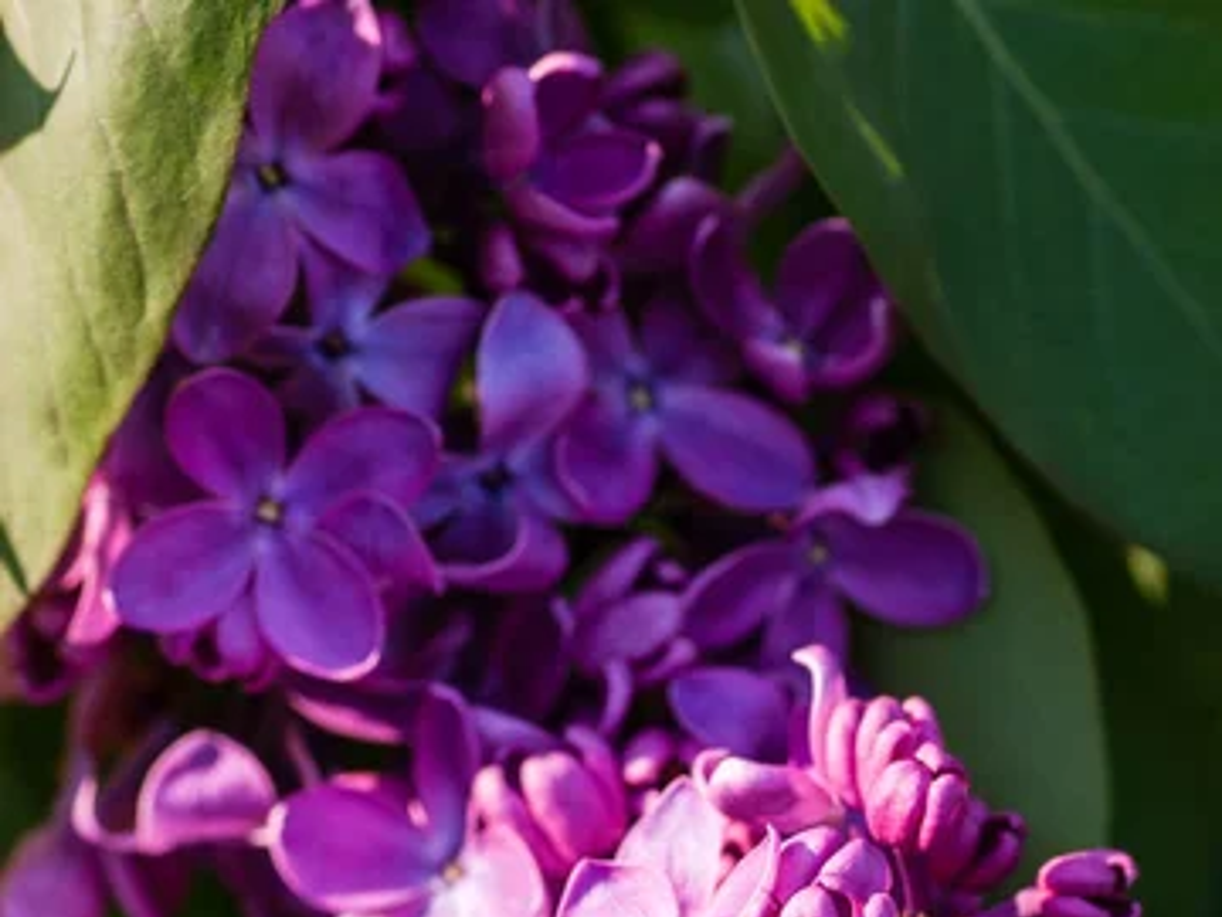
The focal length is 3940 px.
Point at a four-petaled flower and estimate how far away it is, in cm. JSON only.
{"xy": [280, 528], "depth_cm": 21.8}
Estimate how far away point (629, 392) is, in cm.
22.8
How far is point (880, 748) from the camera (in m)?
0.20
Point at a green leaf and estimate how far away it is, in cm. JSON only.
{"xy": [1006, 653], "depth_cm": 22.9}
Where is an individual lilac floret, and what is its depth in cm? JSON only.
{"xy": [412, 905], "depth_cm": 22.2}
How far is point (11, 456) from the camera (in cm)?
20.9
